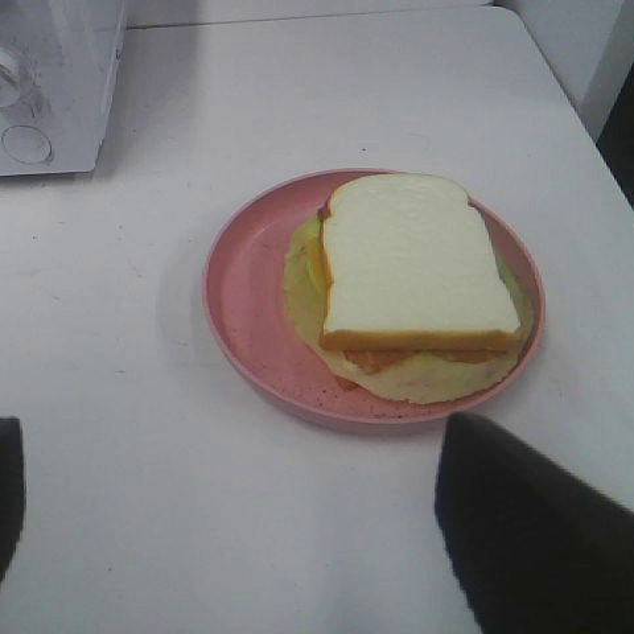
Would you say the sandwich seen at 410,272 is less than 20 cm from the gripper's fingertips?
No
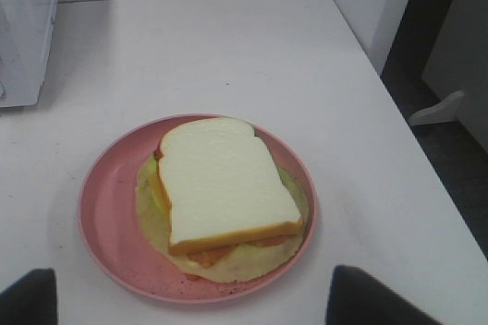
Would you say the round pink plate seen at 111,219 is less than 70 cm from the gripper's fingertips?
Yes
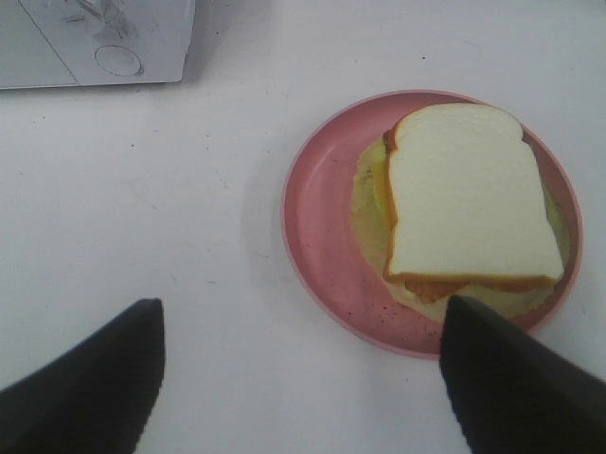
Would you say the sandwich seen at 469,213 is less than 10 cm from the gripper's fingertips?
No
